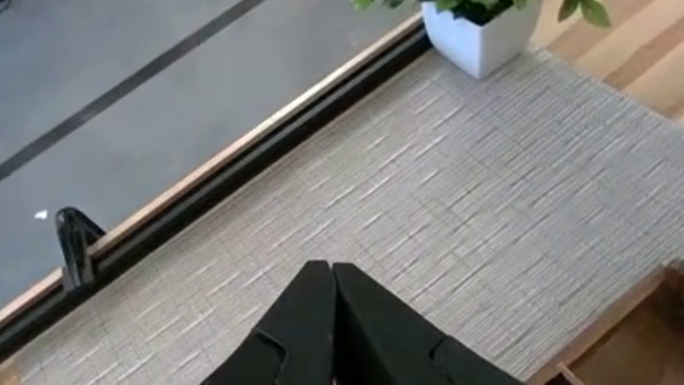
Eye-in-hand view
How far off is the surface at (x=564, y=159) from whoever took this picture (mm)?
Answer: 423 mm.
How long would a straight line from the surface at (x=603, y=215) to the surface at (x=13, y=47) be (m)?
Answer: 2.424 m.
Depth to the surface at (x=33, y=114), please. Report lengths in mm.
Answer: 1931 mm.
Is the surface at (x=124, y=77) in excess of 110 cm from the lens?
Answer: Yes.
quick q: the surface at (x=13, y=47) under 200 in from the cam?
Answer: Yes.
